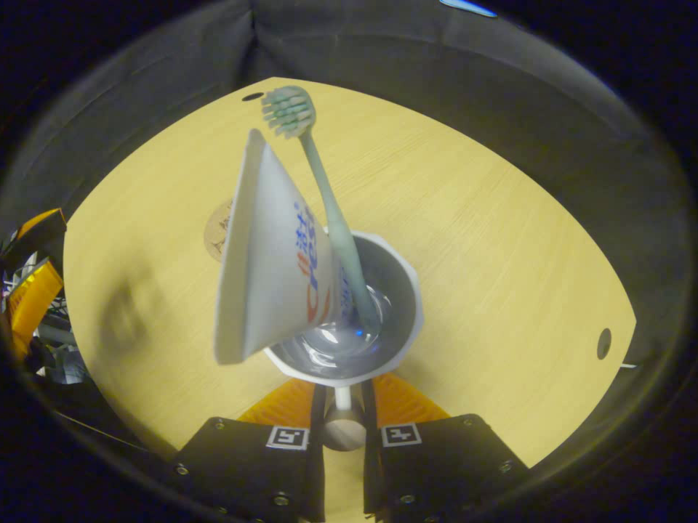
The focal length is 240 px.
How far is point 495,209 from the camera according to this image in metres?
0.246

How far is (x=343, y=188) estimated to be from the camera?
261mm

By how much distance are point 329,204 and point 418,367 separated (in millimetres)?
172

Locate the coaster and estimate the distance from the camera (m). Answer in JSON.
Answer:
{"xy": [217, 229], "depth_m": 0.243}

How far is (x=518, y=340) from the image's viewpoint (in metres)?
0.183

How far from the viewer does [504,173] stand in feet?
0.900

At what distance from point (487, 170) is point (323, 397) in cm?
36.2

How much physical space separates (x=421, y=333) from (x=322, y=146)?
0.972ft

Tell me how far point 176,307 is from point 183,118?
0.562 meters

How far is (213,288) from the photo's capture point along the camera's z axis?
216mm

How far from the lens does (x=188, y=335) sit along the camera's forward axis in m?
0.194

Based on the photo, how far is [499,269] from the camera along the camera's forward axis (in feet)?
0.707

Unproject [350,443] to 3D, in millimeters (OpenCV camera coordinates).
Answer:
(1, 82, 66)

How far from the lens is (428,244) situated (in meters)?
0.229

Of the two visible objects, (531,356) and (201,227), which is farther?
(201,227)

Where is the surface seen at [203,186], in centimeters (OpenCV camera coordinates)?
(-20.8, -12.5, 27.4)

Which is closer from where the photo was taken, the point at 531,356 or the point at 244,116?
the point at 531,356

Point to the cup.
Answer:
(395, 320)

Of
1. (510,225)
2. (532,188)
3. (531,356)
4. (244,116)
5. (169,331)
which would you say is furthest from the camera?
(244,116)
